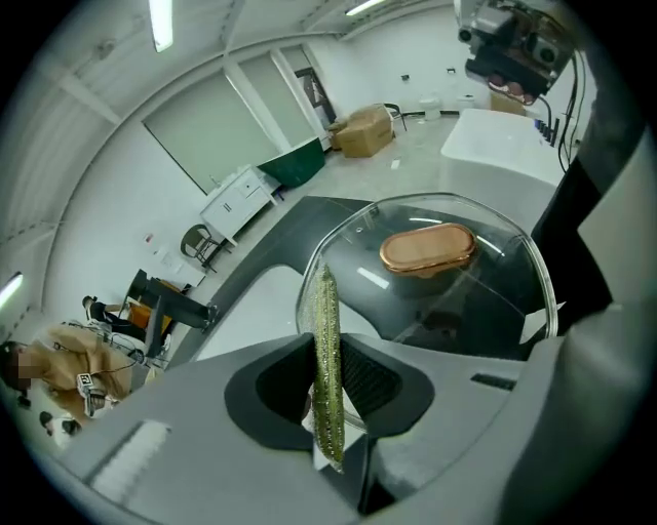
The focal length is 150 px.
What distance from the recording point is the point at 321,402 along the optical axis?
0.234 feet

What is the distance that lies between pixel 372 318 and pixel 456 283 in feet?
0.338

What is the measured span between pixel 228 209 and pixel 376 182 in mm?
2135

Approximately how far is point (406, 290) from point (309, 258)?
165 millimetres

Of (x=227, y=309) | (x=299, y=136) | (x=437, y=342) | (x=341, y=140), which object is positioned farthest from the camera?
(x=299, y=136)

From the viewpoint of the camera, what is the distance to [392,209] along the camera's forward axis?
245 millimetres

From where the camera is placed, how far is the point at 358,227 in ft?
0.837

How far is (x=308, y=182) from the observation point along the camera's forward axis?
254.9cm

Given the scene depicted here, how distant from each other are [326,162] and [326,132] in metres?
1.050

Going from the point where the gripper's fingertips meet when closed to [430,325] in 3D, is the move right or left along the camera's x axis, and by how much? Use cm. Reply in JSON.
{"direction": "right", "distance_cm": 9.7}

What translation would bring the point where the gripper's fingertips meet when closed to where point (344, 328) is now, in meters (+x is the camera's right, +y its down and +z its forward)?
(0.013, 0.029, 0.061)

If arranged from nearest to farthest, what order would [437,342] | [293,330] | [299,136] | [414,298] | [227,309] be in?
1. [437,342]
2. [414,298]
3. [293,330]
4. [227,309]
5. [299,136]

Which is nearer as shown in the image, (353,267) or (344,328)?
(344,328)

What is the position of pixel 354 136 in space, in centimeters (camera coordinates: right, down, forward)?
(43.9, -192.4, 205.8)

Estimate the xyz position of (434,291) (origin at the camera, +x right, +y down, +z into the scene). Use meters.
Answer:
(0.119, 0.037, 0.149)

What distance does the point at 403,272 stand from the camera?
0.112m

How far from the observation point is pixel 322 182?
231.6cm

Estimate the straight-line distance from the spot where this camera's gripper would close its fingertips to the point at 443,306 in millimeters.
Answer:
118

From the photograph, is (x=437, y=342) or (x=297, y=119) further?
(x=297, y=119)

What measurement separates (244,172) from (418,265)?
2.667m

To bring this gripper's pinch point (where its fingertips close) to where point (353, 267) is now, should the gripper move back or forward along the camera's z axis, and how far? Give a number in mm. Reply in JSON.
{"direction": "forward", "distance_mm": 105}

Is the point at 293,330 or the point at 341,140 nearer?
the point at 293,330

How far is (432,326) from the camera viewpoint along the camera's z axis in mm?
131

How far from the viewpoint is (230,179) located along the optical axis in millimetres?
2134

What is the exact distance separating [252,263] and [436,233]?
35.7 centimetres

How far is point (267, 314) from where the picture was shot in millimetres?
243

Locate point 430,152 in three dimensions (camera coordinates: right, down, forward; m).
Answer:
(1.433, -1.473, 1.654)
